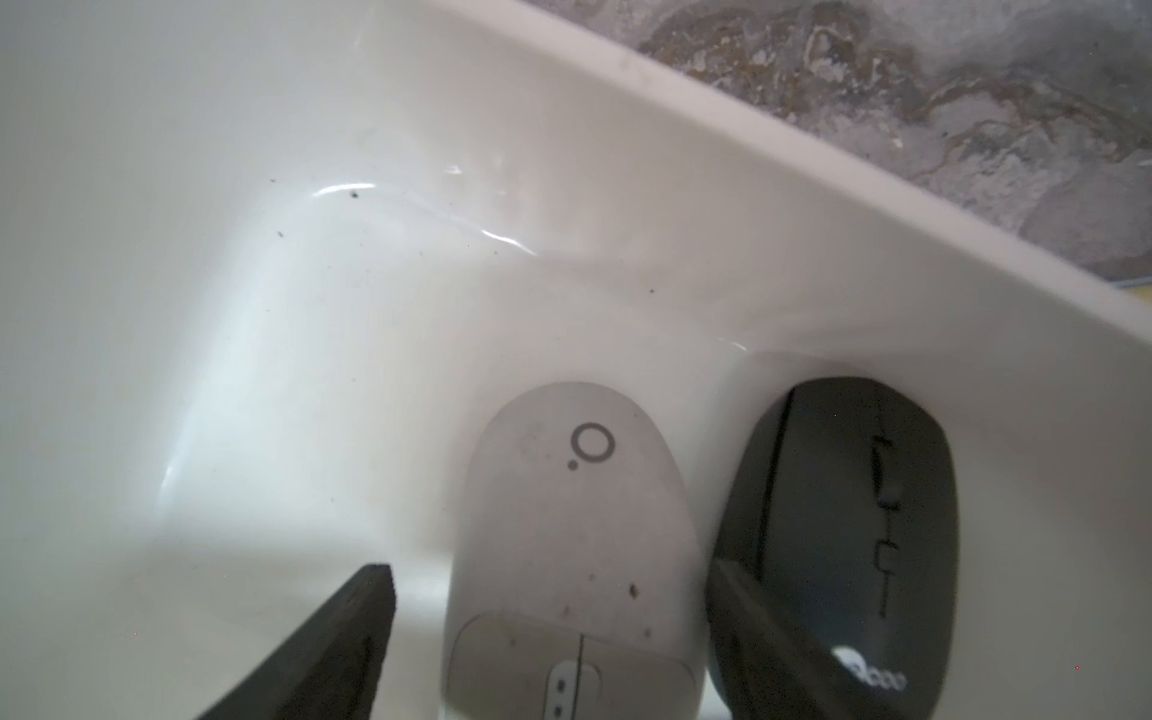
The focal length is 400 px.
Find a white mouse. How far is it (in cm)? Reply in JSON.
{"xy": [573, 631], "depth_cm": 7.8}
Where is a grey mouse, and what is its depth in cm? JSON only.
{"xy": [837, 526], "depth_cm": 10.5}
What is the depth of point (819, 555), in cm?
10.4
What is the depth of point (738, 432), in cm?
13.3
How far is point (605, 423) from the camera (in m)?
0.107
